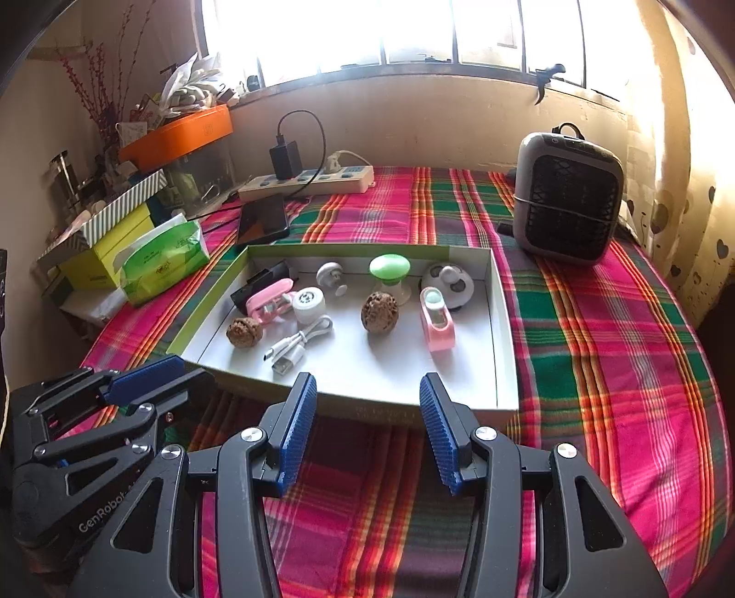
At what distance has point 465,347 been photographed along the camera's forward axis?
196 millimetres

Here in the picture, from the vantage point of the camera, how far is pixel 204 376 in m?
0.131

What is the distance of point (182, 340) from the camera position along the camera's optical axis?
0.632 ft

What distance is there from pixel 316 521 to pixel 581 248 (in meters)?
0.325

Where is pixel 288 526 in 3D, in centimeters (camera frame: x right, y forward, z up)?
(-4.4, 12.2, -12.5)

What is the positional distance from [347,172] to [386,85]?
0.708ft

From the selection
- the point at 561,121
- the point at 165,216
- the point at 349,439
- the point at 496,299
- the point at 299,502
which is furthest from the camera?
the point at 165,216

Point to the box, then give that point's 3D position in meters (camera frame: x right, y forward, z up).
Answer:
(501, 322), at (0.093, 0.179, -0.010)

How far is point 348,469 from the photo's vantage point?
0.147 m

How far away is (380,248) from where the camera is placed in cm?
24.6

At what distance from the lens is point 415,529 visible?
0.116 metres

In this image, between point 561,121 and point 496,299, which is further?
point 561,121

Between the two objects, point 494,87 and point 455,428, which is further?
point 494,87

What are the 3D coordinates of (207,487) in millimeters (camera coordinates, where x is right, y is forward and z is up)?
(-44, 58, -50)

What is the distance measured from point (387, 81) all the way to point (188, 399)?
0.588 meters

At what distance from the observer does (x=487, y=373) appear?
0.581ft

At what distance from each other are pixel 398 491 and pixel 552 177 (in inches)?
11.09

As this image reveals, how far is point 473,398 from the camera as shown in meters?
0.167
